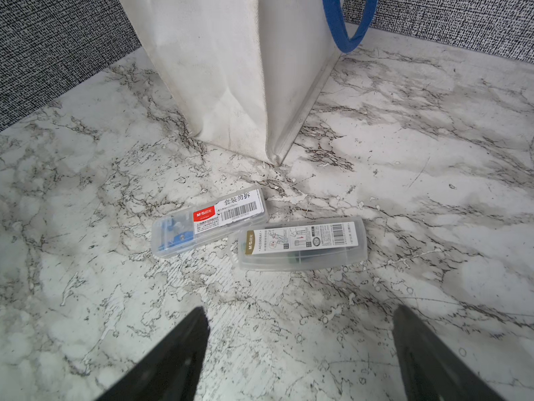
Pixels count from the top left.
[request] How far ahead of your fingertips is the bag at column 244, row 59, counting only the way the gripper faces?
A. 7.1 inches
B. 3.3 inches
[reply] A.
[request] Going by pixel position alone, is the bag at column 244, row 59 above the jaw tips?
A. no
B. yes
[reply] B.
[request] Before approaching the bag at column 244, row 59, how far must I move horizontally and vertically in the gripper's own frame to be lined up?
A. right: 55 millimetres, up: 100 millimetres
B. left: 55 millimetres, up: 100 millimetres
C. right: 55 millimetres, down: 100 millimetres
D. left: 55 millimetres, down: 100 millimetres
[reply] B.
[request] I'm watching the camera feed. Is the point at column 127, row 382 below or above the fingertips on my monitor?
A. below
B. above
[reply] A.
